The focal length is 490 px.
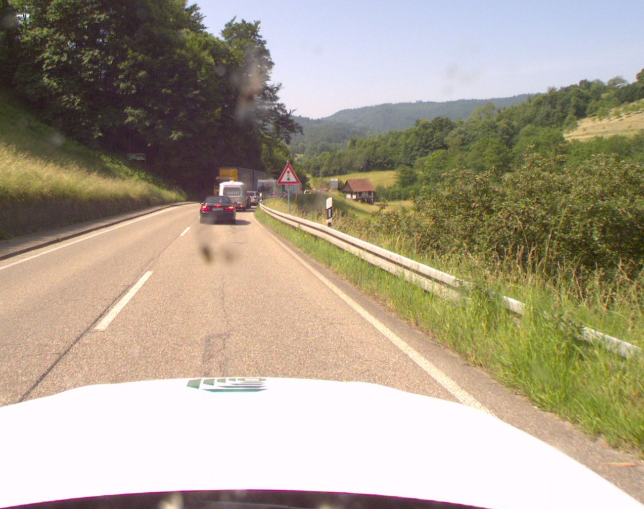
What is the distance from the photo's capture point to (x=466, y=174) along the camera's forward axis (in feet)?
42.5

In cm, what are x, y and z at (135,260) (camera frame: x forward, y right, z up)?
(1055, -421, -17)

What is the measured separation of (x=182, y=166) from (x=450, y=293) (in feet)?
167

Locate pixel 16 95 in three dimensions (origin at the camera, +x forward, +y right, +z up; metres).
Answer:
(50.42, -35.88, 18.20)

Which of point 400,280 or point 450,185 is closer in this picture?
point 400,280

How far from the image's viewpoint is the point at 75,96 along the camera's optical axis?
4731cm

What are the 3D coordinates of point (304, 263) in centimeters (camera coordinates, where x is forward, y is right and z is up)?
(1077, -45, -17)

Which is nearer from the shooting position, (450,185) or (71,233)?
(450,185)

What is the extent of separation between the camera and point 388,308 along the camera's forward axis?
665cm

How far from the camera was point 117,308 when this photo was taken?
6222 millimetres

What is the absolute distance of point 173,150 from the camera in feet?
167

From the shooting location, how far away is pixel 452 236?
42.8 ft

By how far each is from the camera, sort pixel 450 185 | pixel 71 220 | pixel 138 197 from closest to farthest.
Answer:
1. pixel 450 185
2. pixel 71 220
3. pixel 138 197

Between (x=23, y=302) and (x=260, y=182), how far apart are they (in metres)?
54.2

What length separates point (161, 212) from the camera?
3351 centimetres

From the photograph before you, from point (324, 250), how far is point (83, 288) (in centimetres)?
502

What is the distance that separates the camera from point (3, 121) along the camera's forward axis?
132 ft

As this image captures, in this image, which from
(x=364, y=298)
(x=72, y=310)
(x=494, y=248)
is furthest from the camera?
(x=494, y=248)

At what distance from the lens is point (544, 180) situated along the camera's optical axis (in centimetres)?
1376

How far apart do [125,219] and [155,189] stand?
814 inches

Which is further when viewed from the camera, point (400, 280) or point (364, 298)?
point (364, 298)

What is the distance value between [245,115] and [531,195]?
5290 centimetres

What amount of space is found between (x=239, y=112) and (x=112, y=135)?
16.3 m
